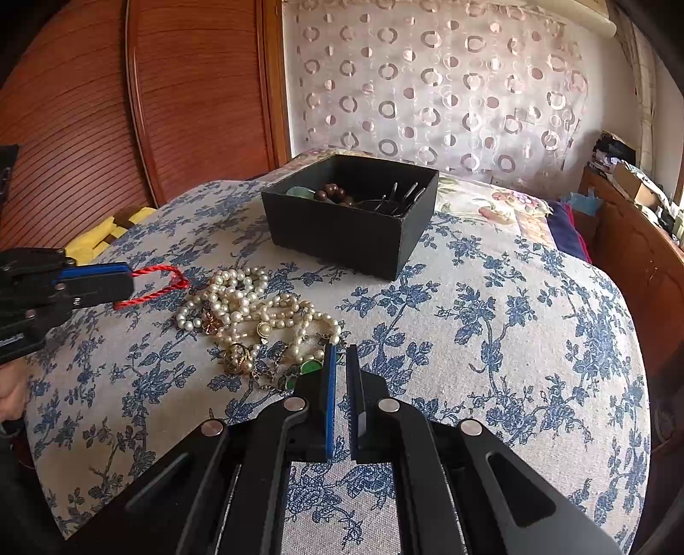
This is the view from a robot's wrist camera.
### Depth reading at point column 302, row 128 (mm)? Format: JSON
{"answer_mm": 2028}

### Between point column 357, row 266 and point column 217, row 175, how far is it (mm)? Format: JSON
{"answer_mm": 1074}

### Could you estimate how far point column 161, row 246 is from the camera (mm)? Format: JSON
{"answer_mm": 271}

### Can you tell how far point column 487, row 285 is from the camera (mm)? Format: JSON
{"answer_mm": 197}

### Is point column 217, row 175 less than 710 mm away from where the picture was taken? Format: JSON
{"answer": false}

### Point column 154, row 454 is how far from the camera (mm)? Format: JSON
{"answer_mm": 105}

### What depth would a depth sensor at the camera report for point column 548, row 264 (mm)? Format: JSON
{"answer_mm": 215}

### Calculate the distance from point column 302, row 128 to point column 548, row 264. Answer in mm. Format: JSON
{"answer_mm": 2358}

